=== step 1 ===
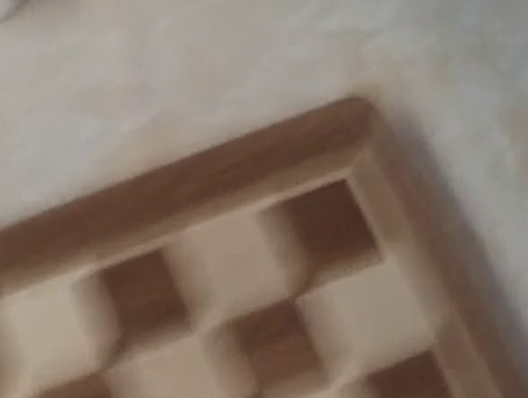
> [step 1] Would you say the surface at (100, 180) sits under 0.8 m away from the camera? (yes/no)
Yes
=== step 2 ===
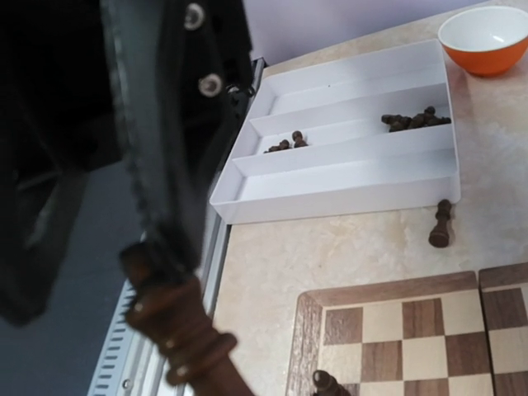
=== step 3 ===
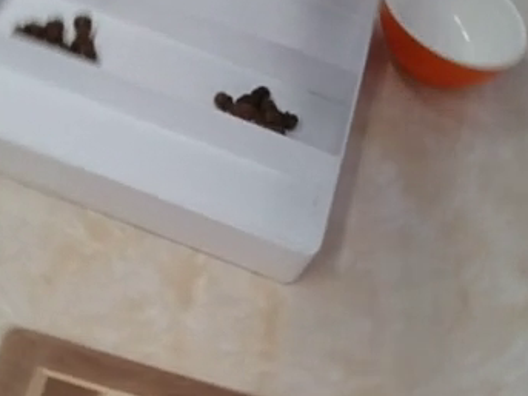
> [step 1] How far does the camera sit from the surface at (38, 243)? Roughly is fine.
0.28 m
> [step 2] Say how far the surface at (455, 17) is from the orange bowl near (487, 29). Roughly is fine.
0.05 m
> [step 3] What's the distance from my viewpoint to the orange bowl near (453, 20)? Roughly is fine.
0.62 m
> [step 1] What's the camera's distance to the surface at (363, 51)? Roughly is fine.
0.34 m
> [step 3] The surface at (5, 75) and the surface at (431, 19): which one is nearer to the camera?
The surface at (5, 75)
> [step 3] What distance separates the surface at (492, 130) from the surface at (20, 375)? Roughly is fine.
0.39 m
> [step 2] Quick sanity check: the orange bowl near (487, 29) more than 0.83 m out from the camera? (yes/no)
No
